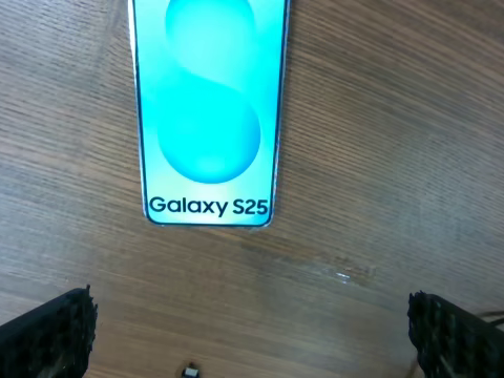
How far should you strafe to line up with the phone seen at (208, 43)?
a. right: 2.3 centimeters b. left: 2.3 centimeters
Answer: b
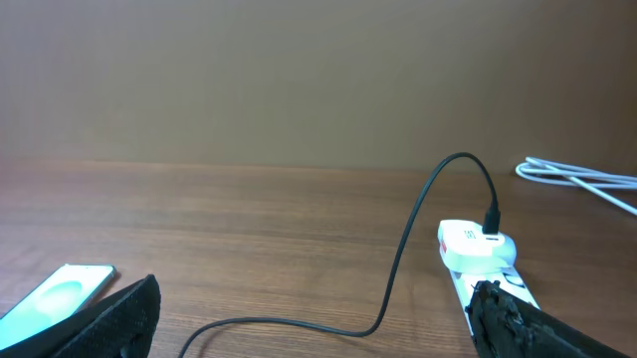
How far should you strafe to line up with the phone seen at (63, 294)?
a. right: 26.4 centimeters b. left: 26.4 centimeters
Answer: b
